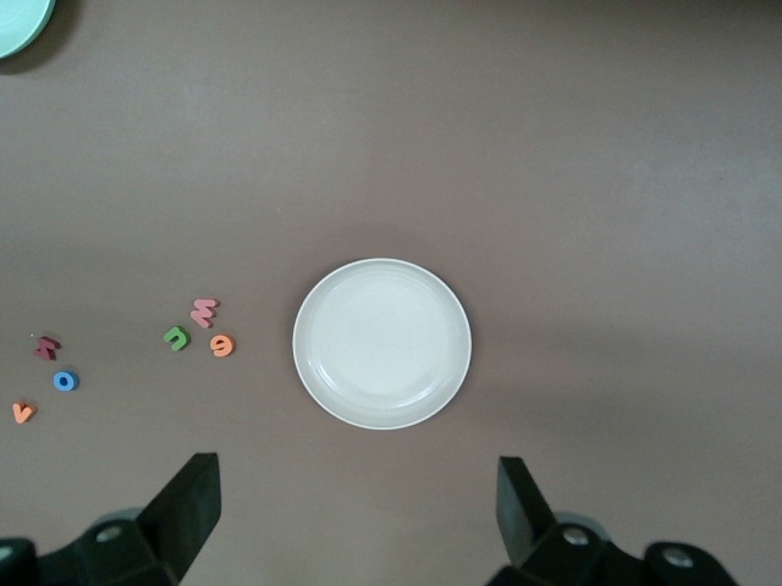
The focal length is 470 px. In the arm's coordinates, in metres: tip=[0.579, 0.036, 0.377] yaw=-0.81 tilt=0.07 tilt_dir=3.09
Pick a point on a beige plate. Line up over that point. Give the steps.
Beige plate: pixel (381, 343)
Where the gripper would land: (396, 294)
Error right in the image ≈ -0.018 m
Error up in the image ≈ -0.058 m
Image right, in the arm's axes = (cos(yaw), sin(yaw)) = (cos(-0.81), sin(-0.81)) = (0.689, -0.724)
Image up, in the arm's axes = (-sin(yaw), cos(yaw)) = (0.724, 0.689)
Move = error right · image right + error up · image up = -0.018 · (0.689, -0.724) + (-0.058) · (0.724, 0.689) = (-0.054, -0.027) m
New position = tip + move = (0.579, 0.036) + (-0.054, -0.027) = (0.525, 0.009) m
Distance to move = √((-0.054)² + (-0.027)²) = 0.060 m
Already lined up (within 0.02 m)? 0.060 ≥ 0.02, so no
